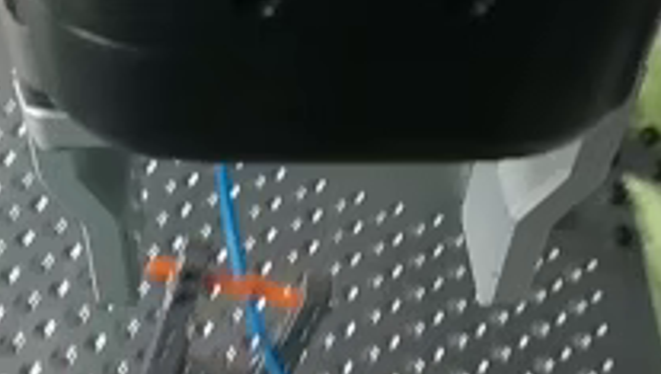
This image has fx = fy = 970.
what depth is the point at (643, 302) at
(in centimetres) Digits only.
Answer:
48.2
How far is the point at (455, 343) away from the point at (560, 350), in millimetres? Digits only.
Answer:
50
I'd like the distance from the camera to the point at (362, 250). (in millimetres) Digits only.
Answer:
443
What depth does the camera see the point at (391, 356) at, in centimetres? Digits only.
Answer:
40.7
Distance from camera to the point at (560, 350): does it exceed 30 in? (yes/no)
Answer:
No
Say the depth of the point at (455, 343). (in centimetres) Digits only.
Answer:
42.8
